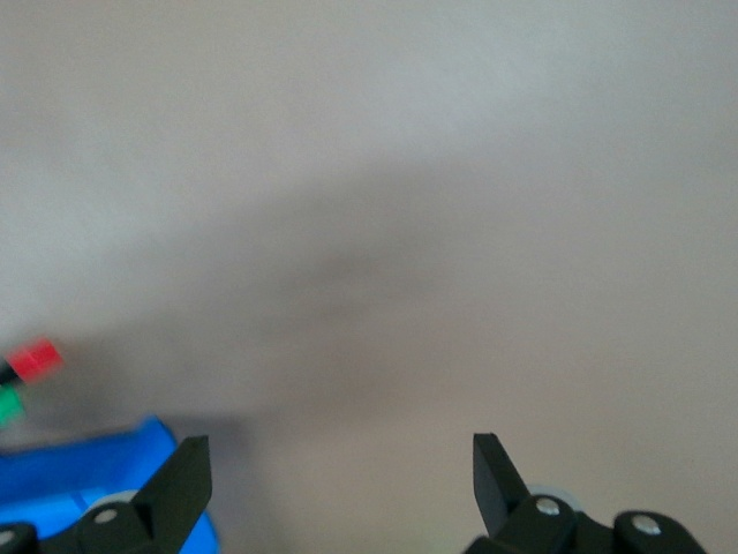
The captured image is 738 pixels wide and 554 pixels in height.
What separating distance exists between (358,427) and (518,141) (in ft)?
1.366

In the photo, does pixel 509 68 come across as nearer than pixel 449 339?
Yes

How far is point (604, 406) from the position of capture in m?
0.568

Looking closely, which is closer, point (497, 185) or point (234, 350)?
point (497, 185)

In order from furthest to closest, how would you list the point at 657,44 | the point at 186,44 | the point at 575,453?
the point at 575,453, the point at 186,44, the point at 657,44

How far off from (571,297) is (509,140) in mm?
198

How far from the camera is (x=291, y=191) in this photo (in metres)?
0.514

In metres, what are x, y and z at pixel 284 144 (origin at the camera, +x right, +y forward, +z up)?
(-0.098, 0.497, 0.149)

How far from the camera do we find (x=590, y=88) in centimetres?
45.1

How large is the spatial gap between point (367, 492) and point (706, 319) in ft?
1.630

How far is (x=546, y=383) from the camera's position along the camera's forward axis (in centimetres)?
56.5

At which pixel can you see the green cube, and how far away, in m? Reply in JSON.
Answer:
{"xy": [8, 404], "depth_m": 0.584}

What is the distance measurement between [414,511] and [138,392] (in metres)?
0.435

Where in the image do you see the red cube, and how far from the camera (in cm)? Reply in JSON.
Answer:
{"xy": [38, 360], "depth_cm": 59.1}

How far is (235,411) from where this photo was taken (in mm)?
624

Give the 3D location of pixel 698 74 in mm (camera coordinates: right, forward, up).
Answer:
(324, 439, 203)

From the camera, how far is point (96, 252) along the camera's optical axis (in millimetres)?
563

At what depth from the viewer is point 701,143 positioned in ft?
1.505

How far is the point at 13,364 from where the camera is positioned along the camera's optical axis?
57.8 centimetres
